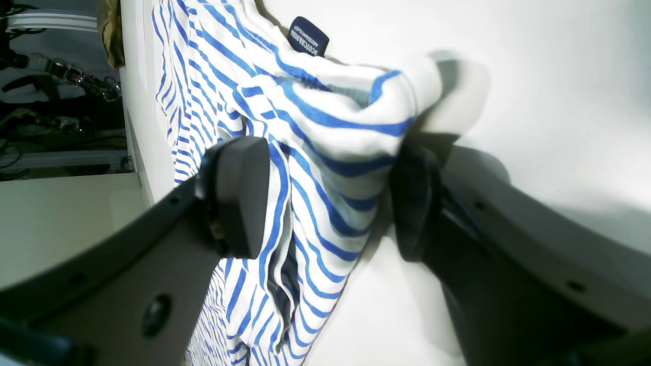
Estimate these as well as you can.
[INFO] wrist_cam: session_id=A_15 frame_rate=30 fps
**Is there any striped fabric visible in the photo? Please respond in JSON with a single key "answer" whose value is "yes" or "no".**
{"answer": "yes"}

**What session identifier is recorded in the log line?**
The recorded session identifier is A_15.

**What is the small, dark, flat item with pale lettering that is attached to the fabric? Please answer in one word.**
Tag

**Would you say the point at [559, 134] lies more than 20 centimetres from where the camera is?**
No

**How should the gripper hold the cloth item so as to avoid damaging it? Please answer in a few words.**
Gently pinch a fabric fold.

